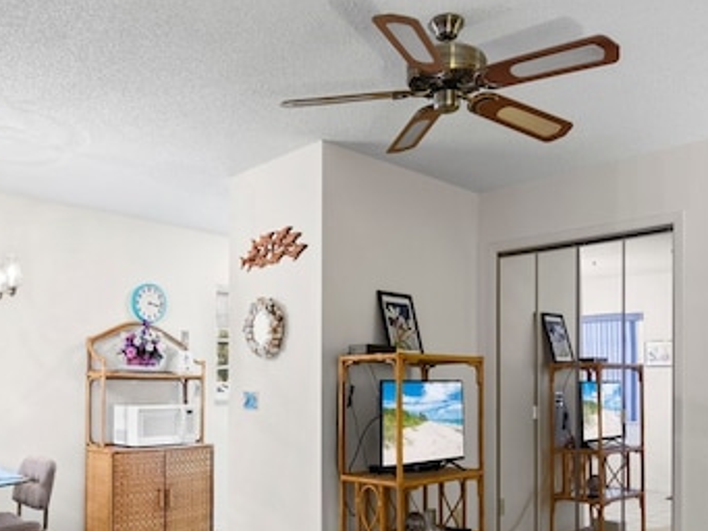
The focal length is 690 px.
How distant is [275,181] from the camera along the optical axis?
4.27 metres

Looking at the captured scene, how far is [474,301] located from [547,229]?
0.70m

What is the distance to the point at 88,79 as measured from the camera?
10.3 feet

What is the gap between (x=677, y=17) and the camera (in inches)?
106

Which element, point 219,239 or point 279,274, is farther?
point 219,239

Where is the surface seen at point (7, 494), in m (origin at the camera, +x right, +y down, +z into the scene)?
(-2.42, 1.60, 4.61)

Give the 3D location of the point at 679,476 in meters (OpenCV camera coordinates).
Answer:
(1.81, 1.18, 3.76)

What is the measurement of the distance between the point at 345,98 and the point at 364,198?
1689mm

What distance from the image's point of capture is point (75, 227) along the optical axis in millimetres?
5342

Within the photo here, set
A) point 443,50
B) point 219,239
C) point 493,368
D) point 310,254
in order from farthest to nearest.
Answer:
point 219,239, point 493,368, point 310,254, point 443,50

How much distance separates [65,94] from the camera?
10.8 feet

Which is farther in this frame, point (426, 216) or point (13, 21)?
point (426, 216)

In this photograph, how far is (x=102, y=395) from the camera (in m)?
5.03

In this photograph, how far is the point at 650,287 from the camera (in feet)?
13.8

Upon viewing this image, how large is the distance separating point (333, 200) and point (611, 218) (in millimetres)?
1720

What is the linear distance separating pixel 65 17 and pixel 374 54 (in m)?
1.17

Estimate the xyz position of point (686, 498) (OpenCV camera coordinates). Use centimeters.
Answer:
(183, 129, 372)

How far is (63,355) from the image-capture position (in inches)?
202

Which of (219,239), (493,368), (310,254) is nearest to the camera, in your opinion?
(310,254)

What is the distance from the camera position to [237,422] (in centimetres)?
429

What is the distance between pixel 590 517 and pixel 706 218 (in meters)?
2.04

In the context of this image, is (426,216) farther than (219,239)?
No

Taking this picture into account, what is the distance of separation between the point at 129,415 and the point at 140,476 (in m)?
0.46
